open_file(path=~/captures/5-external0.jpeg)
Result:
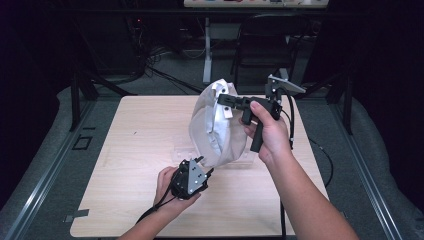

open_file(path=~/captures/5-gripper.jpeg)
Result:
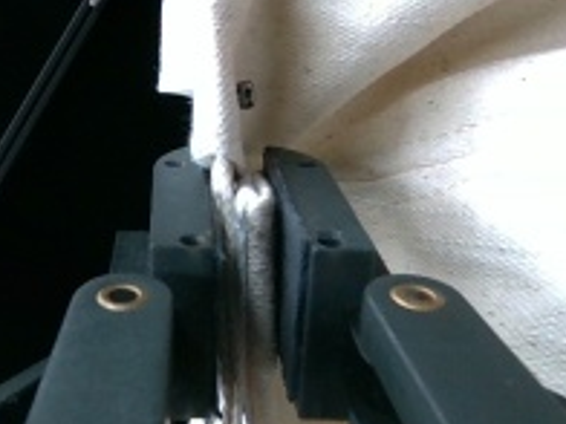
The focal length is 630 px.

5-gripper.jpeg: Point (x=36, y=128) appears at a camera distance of 110.7cm.
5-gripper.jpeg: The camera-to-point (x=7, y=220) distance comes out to 111.1cm.
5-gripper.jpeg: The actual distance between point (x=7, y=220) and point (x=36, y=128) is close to 18.1cm.
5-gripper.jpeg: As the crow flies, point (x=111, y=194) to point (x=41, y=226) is 14.5cm.
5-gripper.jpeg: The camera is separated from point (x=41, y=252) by 114.8cm.
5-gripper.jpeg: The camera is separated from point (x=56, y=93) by 111.0cm.
